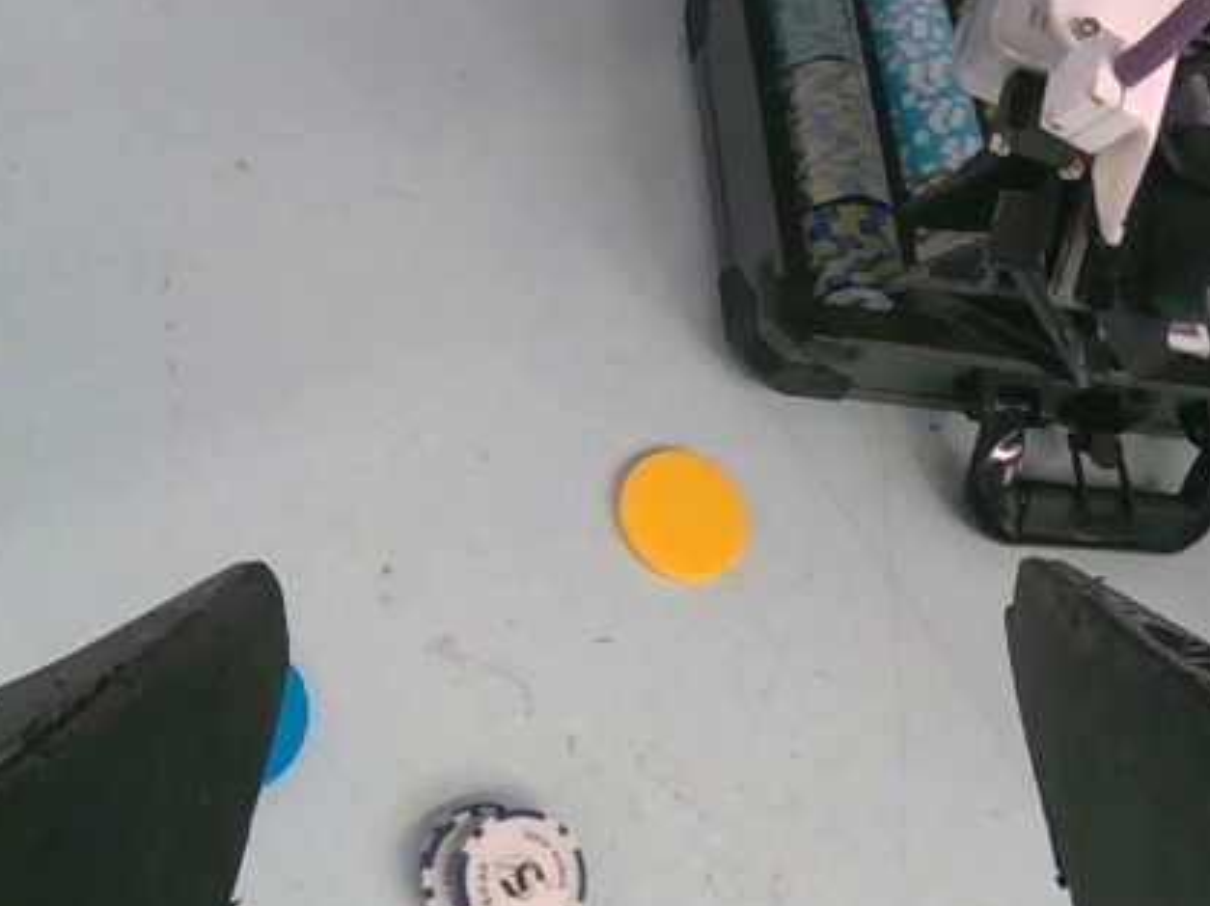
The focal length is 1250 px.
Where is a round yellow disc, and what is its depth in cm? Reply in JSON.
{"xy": [681, 505], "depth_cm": 45.6}
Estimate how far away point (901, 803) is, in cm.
44.5
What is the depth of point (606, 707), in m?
0.41
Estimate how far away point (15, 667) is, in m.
0.35
